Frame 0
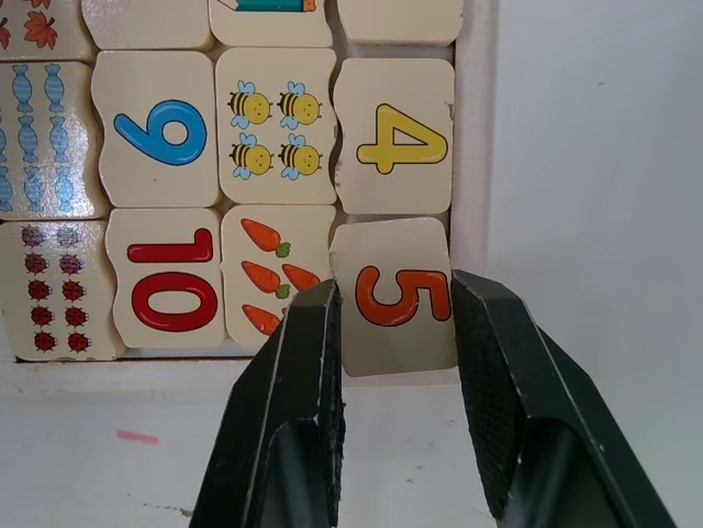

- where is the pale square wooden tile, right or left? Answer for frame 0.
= left
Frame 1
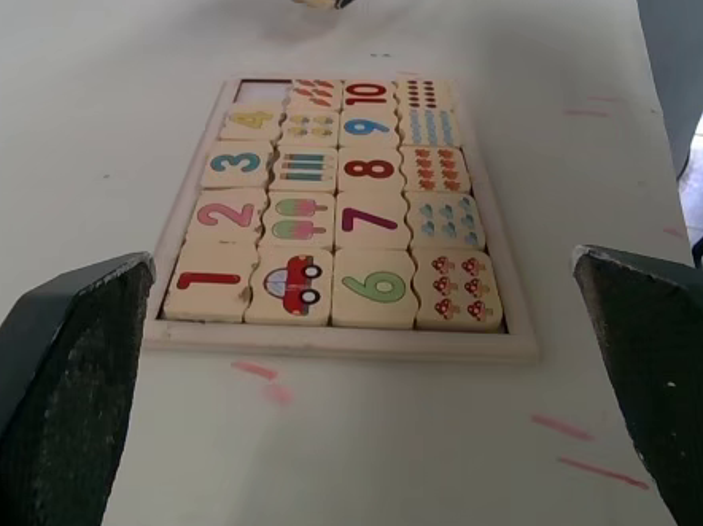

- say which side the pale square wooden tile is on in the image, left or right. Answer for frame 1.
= left
